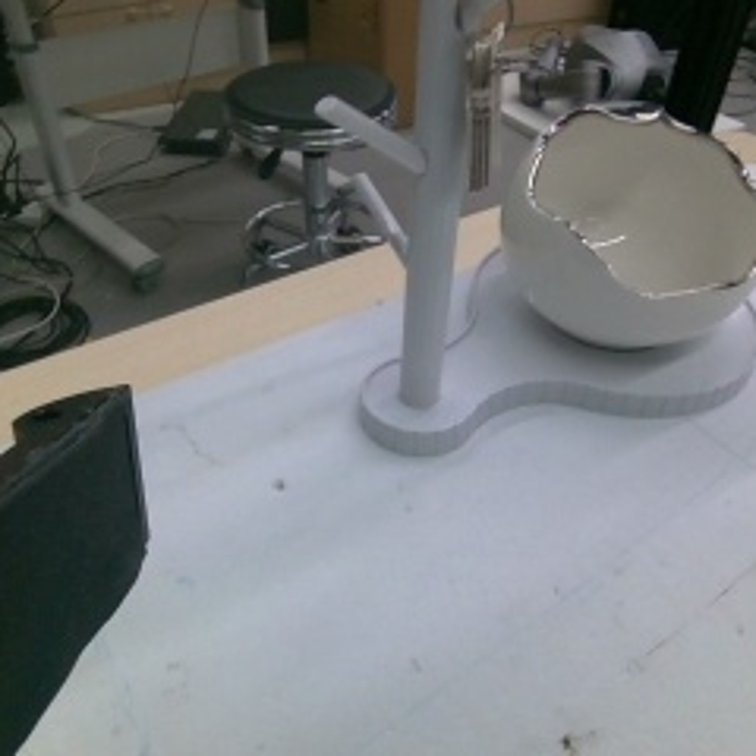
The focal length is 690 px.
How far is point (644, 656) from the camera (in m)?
0.25
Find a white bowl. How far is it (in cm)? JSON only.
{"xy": [637, 212], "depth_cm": 39.2}
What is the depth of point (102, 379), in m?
0.38
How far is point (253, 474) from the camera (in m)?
0.31
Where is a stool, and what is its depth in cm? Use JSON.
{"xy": [272, 96], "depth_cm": 121.0}
